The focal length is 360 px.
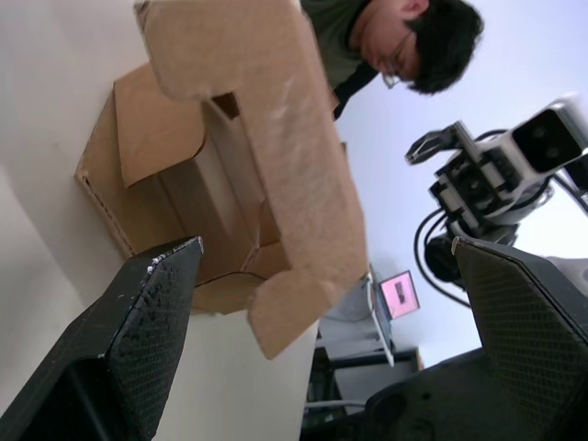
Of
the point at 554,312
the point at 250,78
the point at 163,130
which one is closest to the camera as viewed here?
the point at 554,312

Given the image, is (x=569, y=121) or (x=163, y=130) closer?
(x=163, y=130)

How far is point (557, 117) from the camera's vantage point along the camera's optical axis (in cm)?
24.8

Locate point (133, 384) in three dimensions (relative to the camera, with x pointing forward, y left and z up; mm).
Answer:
(61, 27, -28)

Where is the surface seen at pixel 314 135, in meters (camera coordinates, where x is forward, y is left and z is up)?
(0.102, -0.006, 0.024)

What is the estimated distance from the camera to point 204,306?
14.5 cm

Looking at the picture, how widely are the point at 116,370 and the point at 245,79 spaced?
2.79 inches

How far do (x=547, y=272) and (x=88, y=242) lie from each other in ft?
0.376

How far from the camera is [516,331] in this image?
7.2cm

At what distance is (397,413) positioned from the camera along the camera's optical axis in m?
0.291

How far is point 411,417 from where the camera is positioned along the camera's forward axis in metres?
0.280

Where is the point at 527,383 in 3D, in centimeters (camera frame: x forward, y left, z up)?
(6.9, -4.5, -3.2)

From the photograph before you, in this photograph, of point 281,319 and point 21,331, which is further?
point 281,319

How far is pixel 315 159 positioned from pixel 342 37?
0.888m

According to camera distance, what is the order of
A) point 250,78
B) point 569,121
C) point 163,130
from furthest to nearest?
point 569,121, point 163,130, point 250,78

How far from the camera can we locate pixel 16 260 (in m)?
0.085

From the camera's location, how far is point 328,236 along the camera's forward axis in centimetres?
11.4

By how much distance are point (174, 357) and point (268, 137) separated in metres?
0.059

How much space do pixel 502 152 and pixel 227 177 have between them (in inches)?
8.33

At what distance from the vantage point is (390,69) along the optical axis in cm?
88.0

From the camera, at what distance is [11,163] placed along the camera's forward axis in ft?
0.292

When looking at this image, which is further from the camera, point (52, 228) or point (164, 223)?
point (164, 223)

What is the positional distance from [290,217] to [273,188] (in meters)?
0.010
